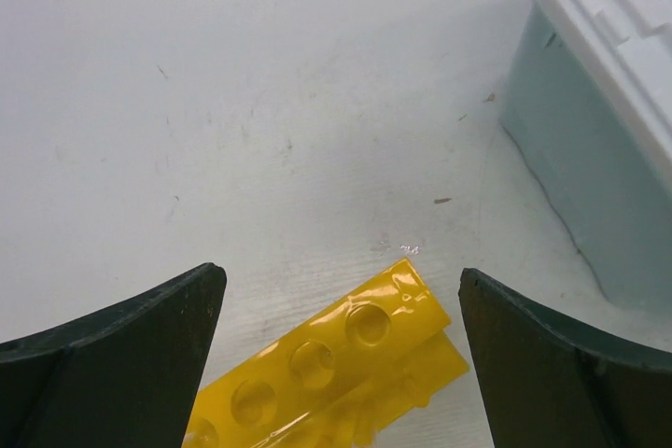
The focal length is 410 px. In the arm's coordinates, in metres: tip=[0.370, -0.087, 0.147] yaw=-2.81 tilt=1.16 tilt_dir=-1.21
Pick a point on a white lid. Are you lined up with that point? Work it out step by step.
White lid: at (662, 50)
Where the gripper would land, going straight down: (349, 290)
Gap right in the image ≈ 0.120 m
Gap up in the image ≈ 0.081 m
Image right, in the arm's axes = (cos(yaw), sin(yaw)) = (cos(-2.81), sin(-2.81)) = (-0.946, -0.326)
Image up, in the arm's axes = (-sin(yaw), cos(yaw)) = (0.326, -0.946)
Move = gap right * image right + gap up * image up = 0.120 * (-0.946, -0.326) + 0.081 * (0.326, -0.946) = (-0.087, -0.116) m
New position = tip + move = (0.370, -0.087) + (-0.087, -0.116) = (0.283, -0.203) m
Length of the move = sqrt((-0.087)^2 + (-0.116)^2) = 0.145 m
Lined up (within 0.02 m)? 0.145 >= 0.02, so no
